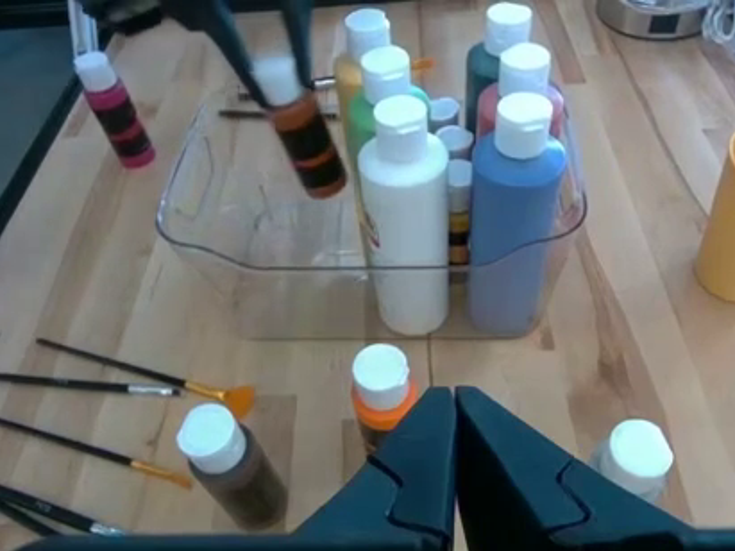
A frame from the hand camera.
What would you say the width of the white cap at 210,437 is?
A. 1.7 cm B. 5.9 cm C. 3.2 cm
C
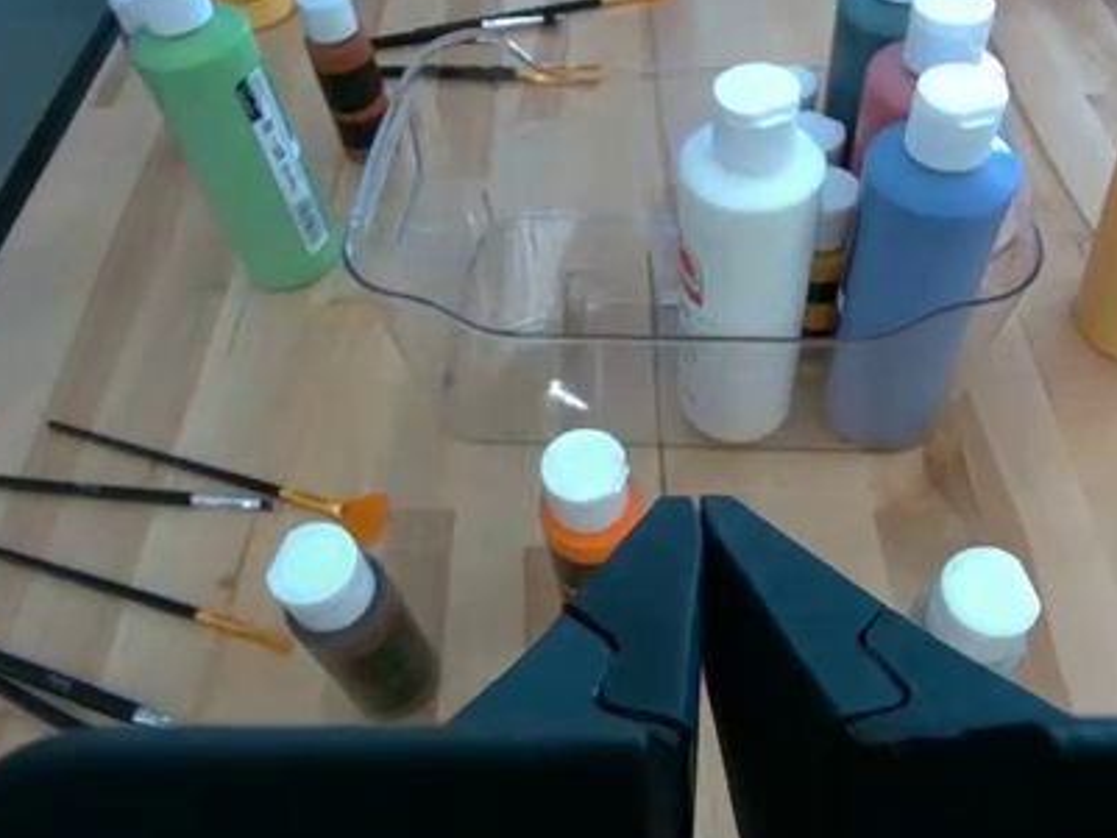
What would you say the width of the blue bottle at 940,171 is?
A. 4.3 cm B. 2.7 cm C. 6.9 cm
A
